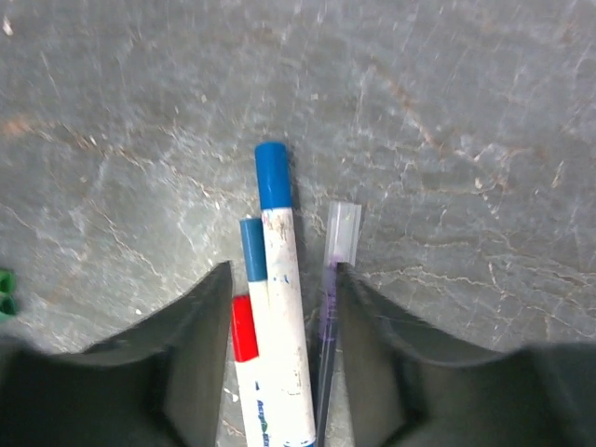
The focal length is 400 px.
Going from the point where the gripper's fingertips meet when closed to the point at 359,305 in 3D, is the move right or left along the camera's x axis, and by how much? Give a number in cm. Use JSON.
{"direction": "right", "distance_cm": 2.0}

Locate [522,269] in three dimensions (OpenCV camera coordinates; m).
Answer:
(0.101, 0.021, 0.183)

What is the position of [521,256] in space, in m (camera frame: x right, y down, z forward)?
(0.101, 0.015, 0.183)

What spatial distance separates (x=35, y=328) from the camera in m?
0.223

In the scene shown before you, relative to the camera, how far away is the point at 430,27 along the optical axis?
18.8cm

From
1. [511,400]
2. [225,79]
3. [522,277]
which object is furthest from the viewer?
[225,79]

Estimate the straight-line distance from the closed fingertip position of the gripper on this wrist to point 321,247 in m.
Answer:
0.050

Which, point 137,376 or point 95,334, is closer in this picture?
point 137,376

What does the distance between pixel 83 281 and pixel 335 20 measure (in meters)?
0.190

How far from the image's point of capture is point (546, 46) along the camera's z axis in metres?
0.180

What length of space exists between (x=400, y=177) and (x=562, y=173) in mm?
69

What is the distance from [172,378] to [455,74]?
18.0cm

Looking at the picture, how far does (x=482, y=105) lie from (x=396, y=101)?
39 mm

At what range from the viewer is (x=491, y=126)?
18.4 cm

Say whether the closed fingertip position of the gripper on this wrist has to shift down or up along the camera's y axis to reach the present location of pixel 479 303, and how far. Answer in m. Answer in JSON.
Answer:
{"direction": "down", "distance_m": 0.019}

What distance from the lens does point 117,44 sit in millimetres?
213

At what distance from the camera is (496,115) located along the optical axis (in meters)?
0.184

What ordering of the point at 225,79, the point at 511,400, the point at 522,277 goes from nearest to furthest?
the point at 511,400
the point at 522,277
the point at 225,79

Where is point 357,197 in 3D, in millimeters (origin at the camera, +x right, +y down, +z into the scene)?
(28, -12, 195)

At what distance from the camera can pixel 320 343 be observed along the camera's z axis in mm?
197

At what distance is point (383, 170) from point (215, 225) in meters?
0.088

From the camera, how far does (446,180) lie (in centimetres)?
18.8

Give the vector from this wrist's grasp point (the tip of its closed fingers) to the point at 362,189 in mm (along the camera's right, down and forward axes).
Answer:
(36, -34, 44)

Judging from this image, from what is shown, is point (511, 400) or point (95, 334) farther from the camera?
point (95, 334)

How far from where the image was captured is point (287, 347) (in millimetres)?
186

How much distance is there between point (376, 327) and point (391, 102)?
134mm
